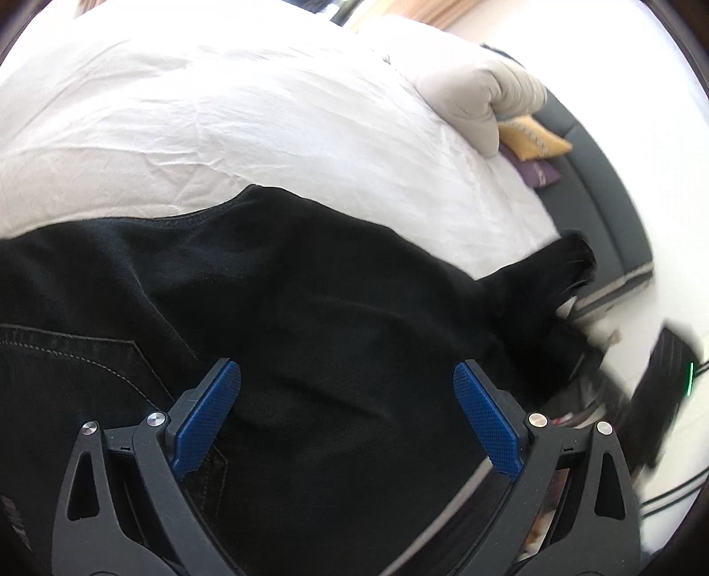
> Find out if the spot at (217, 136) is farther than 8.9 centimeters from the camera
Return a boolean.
True
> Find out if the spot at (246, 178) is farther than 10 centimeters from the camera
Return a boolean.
True
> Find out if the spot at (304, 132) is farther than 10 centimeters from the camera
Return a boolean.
True
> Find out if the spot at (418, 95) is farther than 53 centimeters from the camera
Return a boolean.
True
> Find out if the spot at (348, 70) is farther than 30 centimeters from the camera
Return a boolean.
True
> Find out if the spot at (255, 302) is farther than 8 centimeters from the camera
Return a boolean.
True
